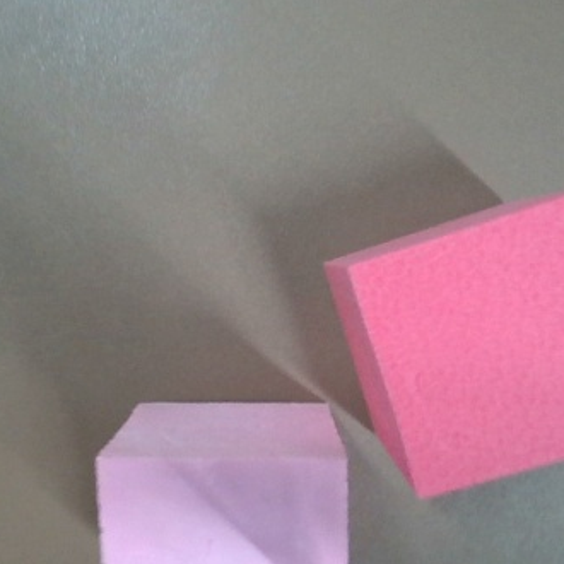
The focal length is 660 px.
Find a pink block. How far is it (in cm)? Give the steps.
Pixel: (223, 494)
Edge pixels: (101, 539), (347, 539)
Span in the image = 347 - 101 = 246 px
Real span ≈ 6.2 cm
Distance from the camera = focal length * real span / span in the image = 660 * 6.2 / 246 = 16.6 cm
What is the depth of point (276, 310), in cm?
21.6
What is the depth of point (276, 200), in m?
0.211
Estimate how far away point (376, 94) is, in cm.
20.3
